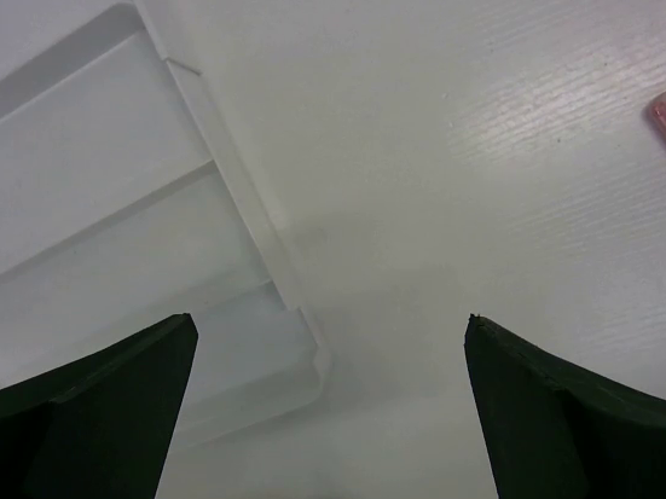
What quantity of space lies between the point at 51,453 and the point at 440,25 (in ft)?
0.933

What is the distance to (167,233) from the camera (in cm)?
33.1

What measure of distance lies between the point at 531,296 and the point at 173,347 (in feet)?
0.764

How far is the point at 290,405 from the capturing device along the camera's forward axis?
33.4 centimetres

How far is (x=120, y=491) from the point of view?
10.1 cm

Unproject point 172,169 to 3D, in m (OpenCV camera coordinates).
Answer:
(-0.108, -0.054, 0.323)

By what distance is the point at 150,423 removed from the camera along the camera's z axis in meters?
0.118

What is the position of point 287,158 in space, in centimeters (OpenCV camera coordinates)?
(-3.0, -5.9, 31.1)

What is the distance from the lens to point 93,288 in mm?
349

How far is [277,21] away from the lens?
299 mm

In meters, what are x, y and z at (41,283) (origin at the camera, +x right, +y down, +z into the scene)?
(-0.217, 0.025, 0.356)

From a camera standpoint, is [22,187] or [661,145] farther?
[22,187]

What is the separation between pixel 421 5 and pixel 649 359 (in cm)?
25.7

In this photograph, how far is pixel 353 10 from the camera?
29.0 cm

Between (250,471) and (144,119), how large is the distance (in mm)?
263

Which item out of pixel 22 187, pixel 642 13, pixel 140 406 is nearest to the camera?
pixel 140 406

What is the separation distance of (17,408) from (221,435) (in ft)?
0.977

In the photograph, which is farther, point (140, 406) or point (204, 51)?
point (204, 51)

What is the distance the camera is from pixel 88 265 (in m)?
0.347

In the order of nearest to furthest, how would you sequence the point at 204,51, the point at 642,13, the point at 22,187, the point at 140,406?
the point at 140,406, the point at 642,13, the point at 204,51, the point at 22,187

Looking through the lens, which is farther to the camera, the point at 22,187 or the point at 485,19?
the point at 22,187

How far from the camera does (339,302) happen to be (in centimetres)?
31.8

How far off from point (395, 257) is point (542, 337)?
0.106m
